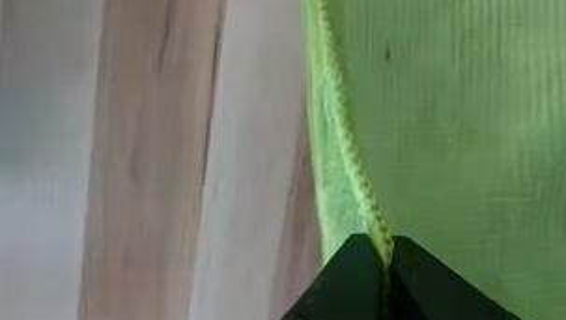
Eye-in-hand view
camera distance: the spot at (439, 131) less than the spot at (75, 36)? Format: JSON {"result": true}
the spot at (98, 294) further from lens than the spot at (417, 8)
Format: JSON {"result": true}
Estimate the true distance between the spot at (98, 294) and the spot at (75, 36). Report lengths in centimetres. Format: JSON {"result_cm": 8.4}
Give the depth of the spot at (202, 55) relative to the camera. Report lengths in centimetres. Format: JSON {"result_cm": 17.6}
